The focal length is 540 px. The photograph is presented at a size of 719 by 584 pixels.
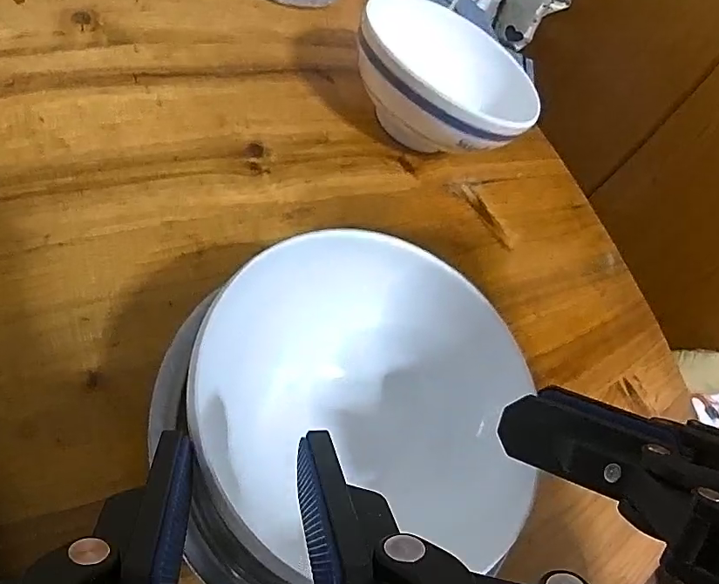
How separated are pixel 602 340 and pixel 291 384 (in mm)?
233

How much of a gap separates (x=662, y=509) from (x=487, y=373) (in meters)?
0.077

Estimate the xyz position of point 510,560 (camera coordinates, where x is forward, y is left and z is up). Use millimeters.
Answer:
(209, -72, -114)

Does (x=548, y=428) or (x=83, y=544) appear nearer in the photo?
(x=83, y=544)

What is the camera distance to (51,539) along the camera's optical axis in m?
0.135

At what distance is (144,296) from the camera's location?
7.51 inches

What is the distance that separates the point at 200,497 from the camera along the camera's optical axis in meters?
0.114

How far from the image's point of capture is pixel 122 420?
165 mm

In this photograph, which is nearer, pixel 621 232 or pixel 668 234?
pixel 668 234

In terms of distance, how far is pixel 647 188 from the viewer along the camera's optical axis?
90.8 centimetres

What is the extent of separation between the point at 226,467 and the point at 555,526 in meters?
0.186

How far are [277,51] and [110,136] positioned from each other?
0.440ft

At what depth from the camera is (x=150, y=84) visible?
0.814 ft

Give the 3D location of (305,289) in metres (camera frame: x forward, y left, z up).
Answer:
(0.156, 0.016, 0.001)

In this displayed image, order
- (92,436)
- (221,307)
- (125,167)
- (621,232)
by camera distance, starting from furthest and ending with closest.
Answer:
(621,232), (125,167), (92,436), (221,307)

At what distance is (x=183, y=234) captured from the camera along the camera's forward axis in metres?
0.212

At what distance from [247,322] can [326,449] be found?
0.045 m

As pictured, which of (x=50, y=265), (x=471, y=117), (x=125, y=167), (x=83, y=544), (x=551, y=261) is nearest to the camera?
(x=83, y=544)

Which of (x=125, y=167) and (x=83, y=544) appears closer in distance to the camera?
(x=83, y=544)

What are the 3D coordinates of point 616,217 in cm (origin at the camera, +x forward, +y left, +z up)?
(98.2, -52.3, 14.8)

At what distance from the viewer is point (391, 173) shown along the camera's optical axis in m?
0.291

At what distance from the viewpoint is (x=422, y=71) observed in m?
0.311

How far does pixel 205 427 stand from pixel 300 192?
16.1 centimetres
